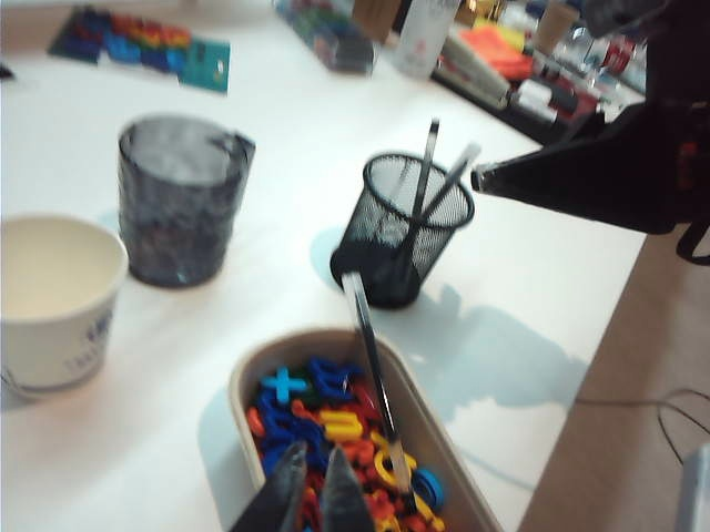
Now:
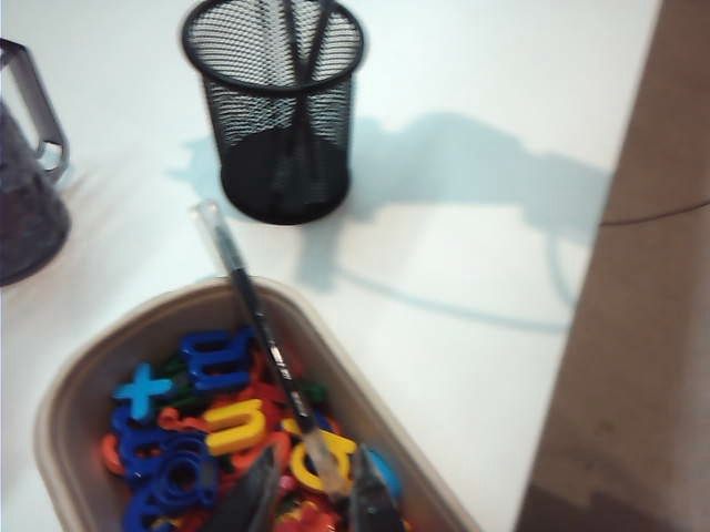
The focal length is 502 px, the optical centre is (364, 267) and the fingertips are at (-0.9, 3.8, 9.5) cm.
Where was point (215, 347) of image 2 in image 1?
[331, 371]
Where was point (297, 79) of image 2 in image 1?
[416, 216]
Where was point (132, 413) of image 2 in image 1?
[277, 397]
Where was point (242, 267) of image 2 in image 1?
[369, 323]
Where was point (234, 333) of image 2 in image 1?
[341, 365]
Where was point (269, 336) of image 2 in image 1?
[379, 372]
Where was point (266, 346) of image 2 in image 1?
[377, 379]
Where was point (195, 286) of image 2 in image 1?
[335, 327]
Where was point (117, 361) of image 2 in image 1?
[270, 360]
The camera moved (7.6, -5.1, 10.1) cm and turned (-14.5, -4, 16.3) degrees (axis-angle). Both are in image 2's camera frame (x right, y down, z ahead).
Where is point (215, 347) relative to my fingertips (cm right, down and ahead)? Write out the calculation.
Same point in image 1: (331, 371)
Lens distortion: small
Without the rotation = (331, 371) rotated by (14.5, 4, -16.3) degrees = (378, 244)
Disparity in x = 378 - 215 = 163 px
Pixels from centre = 378 - 364 = 14 px
Depth = (focal length · move right - pixels from centre · move ahead) / disparity = (502 · 7.6 - 14 · 10.1) / 163 = (3815.2 - 141.4) / 163 = 3673.8 / 163 = 22.5 cm
Right of the camera = (x - centre x) · depth / focal length = (215 - 364) · 22.5 / 502 = -6.7 cm
Down from the camera = (y - centre y) · depth / focal length = (347 - 267) · 22.5 / 502 = 3.6 cm
From the fingertips = (right, down, depth) - fingertips = (-6.7, 3.6, 22.5) - (-0.9, 3.8, 9.5) = (-5.8, -0.2, 13.0) cm
Would closing now pinch that exact spot? no
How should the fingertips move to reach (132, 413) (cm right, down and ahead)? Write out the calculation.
Same point in image 1: (277, 397)
Lens distortion: small
Without the rotation = (277, 397) rotated by (14.5, 4, -16.3) degrees = (336, 282)
Disparity in x = 336 - 132 = 204 px
Pixels from centre = 336 - 364 = -28 px
Depth = (focal length · move right - pixels from centre · move ahead) / disparity = (502 · 7.6 - (-28) · 10.1) / 204 = (3815.2 - (-282.8)) / 204 = 4098 / 204 = 20.1 cm
Right of the camera = (x - centre x) · depth / focal length = (132 - 364) · 20.1 / 502 = -9.3 cm
Down from the camera = (y - centre y) · depth / focal length = (413 - 267) · 20.1 / 502 = 5.8 cm
From the fingertips = (right, down, depth) - fingertips = (-9.3, 5.8, 20.1) - (-0.9, 3.8, 9.5) = (-8.4, 2.0, 10.6) cm
Would closing now pinch that exact spot? no
